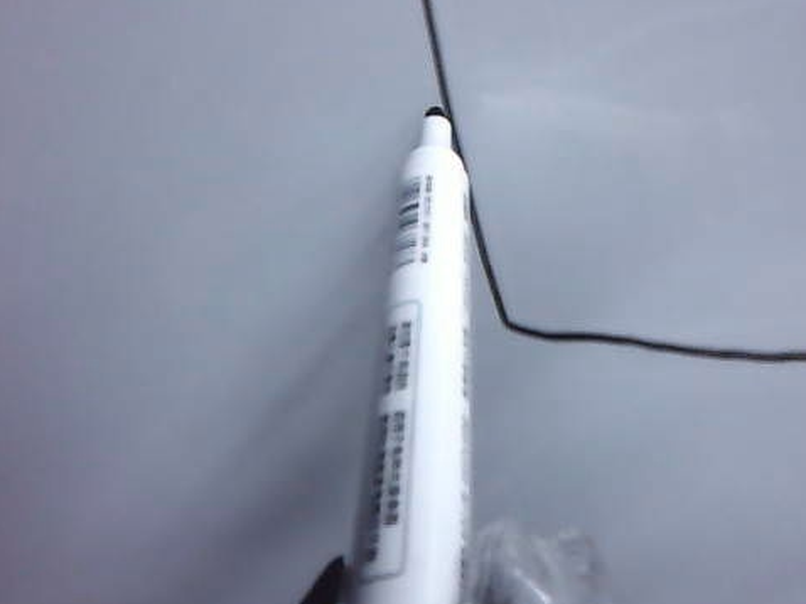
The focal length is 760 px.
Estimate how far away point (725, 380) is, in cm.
17.5
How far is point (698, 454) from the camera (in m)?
0.184
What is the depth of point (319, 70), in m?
0.167
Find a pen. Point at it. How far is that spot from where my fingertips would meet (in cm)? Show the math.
Where the fingertips would meet: at (415, 574), depth ≈ 9.6 cm
Pen: at (413, 382), depth ≈ 10.7 cm
Forward = object depth − fingertip depth = 10.7 − 9.6 = 1.1 cm
Right of the fingertips ≈ -0.1 cm
Down from the fingertips ≈ -2.2 cm
Total distance = √(forward² + right² + down²) = √(1.1² + (-0.1)² + (-2.2)²) = 2.5 cm
